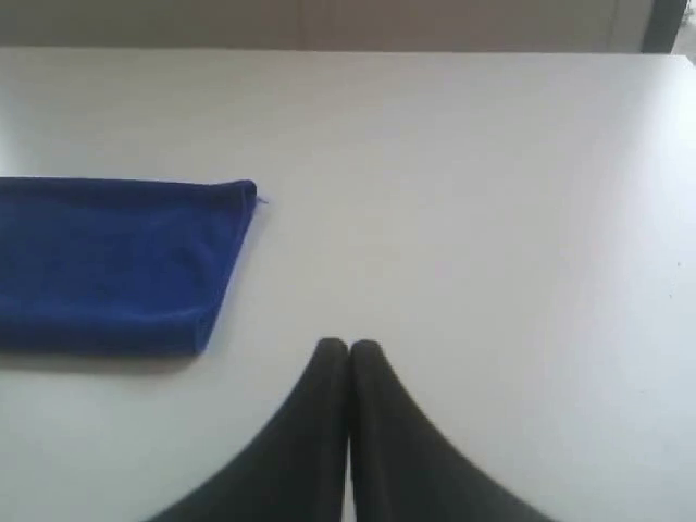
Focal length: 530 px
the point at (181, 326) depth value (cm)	31.8
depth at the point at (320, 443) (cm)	7.6
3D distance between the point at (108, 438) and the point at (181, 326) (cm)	6.9
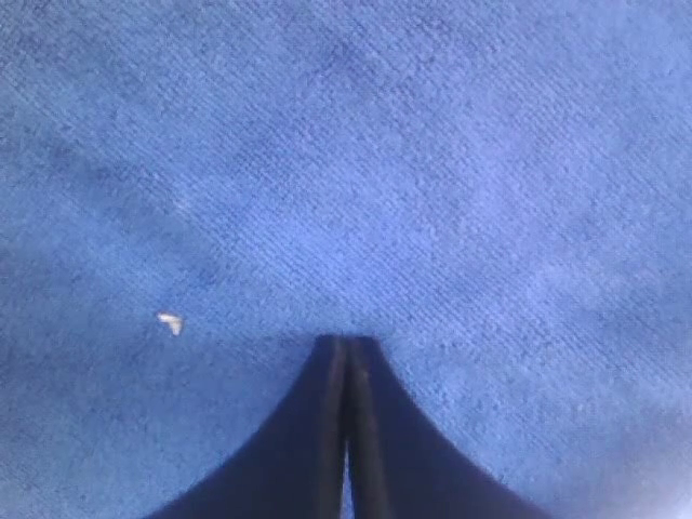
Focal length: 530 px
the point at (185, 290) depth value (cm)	10.8
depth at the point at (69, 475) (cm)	11.7
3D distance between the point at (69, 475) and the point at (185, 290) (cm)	5.0
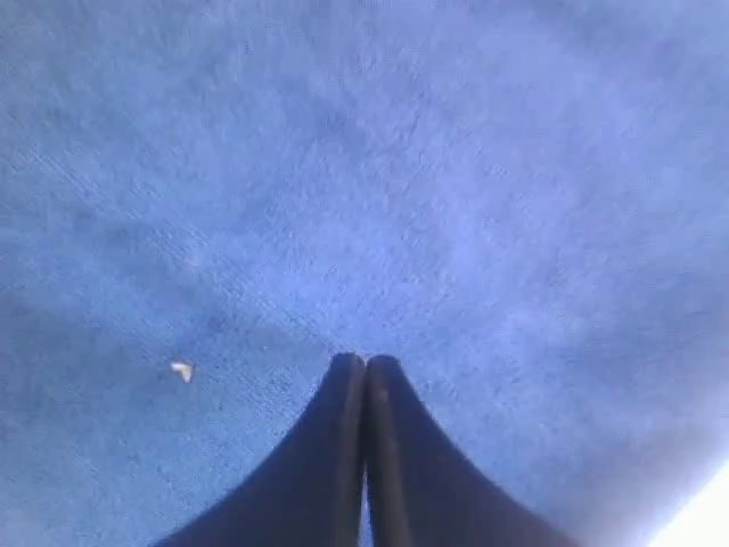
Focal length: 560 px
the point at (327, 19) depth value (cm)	14.0
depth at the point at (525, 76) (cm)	14.2
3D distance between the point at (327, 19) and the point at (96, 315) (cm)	9.4
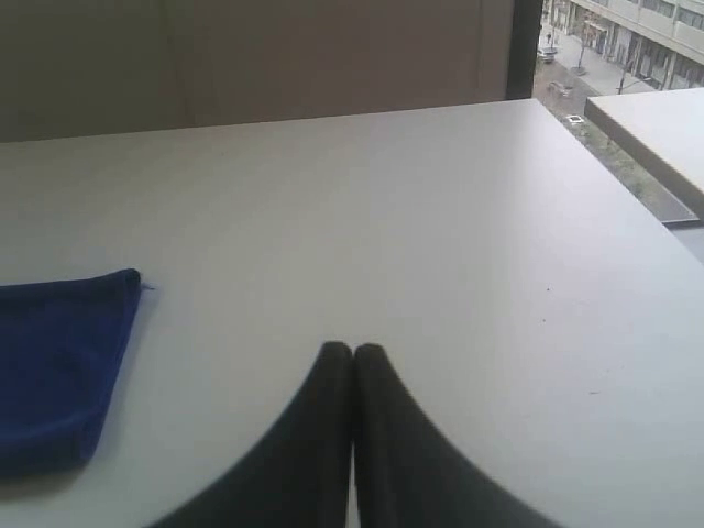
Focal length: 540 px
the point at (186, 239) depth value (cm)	49.0
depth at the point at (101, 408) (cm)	31.9
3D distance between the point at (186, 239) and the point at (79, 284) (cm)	10.1
